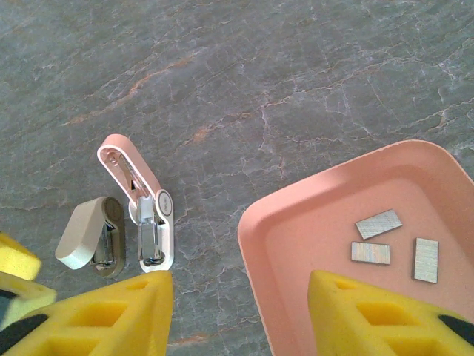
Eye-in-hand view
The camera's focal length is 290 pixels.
What about the stapler, within 6 centimeters of the jaw tips?
=> no
Quick sanity check: is the tray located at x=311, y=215 closer than 5 centimeters to the end effector tips?
=> no
How much more forward travel do the fingers need to be level with the staples?
=> 7.6 centimeters
